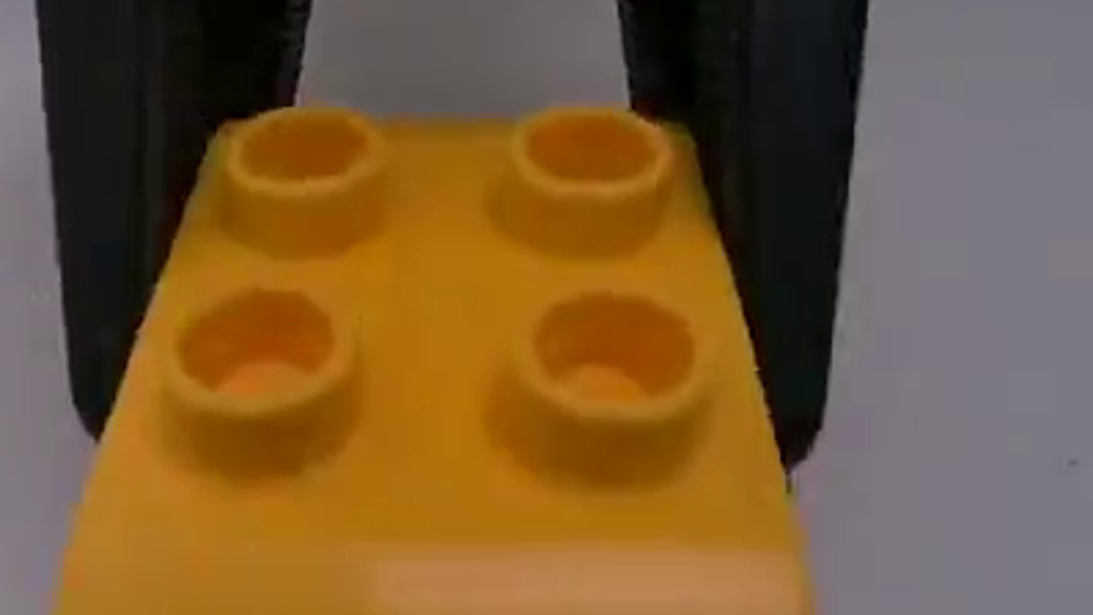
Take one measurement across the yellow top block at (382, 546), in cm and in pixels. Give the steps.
Actual size ≈ 3.3 cm
Opposite edges: (72, 546), (800, 546)
Size in pixels = 800 - 72 = 728 px
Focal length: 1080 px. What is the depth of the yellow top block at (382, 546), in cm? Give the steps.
Distance = focal length * actual size / size in pixels = 1080 * 3.3 / 728 = 4.9 cm
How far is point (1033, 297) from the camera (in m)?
0.152
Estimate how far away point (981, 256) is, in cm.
15.8
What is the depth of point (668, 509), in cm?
4.9
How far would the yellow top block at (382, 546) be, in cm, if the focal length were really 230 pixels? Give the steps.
Distance = focal length * actual size / size in pixels = 230 * 3.3 / 728 = 1.0 cm
